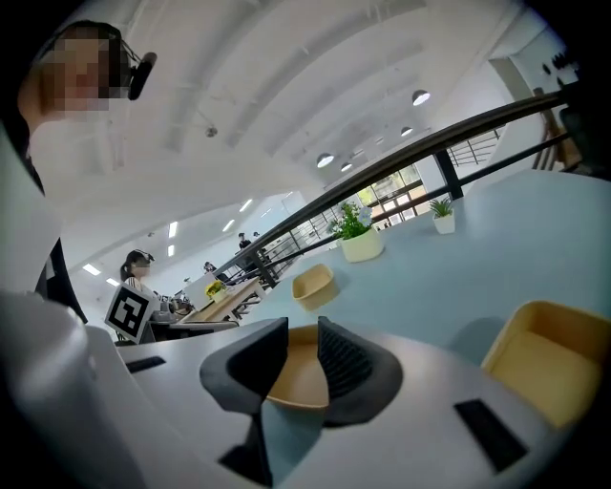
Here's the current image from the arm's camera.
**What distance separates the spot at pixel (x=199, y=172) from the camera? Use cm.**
258.5

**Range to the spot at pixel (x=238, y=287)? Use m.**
1.121

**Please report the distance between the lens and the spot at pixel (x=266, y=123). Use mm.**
2828

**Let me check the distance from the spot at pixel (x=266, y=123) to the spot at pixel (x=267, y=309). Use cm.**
409.7

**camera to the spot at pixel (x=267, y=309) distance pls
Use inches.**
18.2

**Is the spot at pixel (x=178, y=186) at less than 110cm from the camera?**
no

